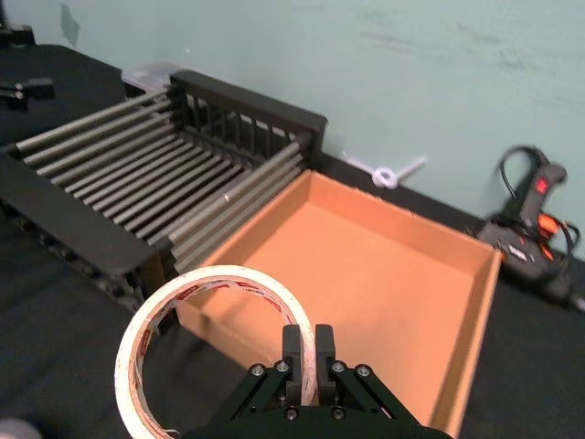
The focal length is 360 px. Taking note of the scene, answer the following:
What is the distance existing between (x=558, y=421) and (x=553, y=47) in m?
0.29

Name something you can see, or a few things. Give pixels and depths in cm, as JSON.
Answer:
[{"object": "brown box", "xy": [366, 265], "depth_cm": 34.2}, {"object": "white tape", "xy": [218, 274], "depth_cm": 19.0}]

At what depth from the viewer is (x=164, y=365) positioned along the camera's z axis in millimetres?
257

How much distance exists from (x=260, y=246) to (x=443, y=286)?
17.4 cm

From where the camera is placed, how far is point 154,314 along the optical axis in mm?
181

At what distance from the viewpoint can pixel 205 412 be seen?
0.775ft

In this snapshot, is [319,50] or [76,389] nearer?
[76,389]

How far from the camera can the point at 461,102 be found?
0.36 m

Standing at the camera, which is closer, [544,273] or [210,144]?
[544,273]

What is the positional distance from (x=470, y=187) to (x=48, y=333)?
0.42 m

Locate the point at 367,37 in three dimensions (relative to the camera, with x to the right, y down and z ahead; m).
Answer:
(0.077, -0.199, 0.378)

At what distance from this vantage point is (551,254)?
326 millimetres

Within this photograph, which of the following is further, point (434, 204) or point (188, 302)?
point (434, 204)

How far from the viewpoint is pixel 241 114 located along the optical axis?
404 mm

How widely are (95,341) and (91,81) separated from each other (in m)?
0.53

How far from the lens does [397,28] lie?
1.172 feet

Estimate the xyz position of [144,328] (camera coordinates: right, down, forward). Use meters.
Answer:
(-0.074, 0.051, 0.177)

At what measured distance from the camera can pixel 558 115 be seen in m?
0.32
